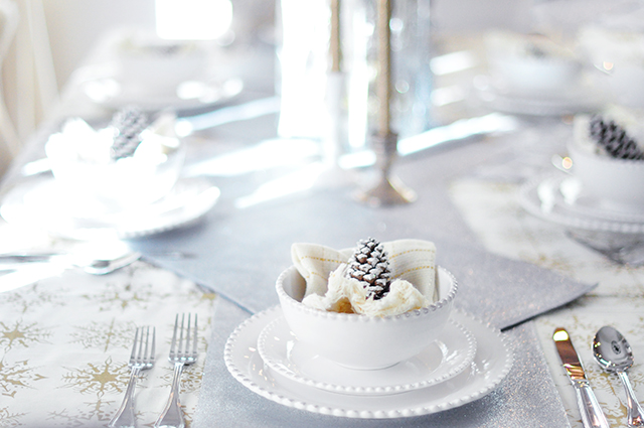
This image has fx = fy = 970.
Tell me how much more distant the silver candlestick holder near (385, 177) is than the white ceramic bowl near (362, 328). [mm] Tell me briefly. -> About 555 mm further away.
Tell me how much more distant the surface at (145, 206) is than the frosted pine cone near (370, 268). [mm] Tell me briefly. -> About 377 mm further away.
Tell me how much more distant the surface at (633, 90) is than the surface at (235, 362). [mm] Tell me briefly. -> About 655 mm further away.
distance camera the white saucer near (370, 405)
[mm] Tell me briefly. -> I'd say 869 mm.
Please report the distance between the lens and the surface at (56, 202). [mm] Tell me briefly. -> That's 1309 mm.
